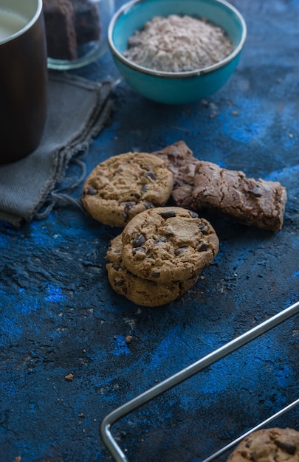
Query: Which is the closer of the two, the chocolate chip cookie located at <168, 244> or the spot at pixel <188, 41>?
Result: the chocolate chip cookie located at <168, 244>
Query: More than 48 cm between the camera and the brownie located at <239, 196>? Yes or no?
Result: yes
Query: What's the camera's distance to the flour in bowl? Roughly is fine.
Result: 69 cm
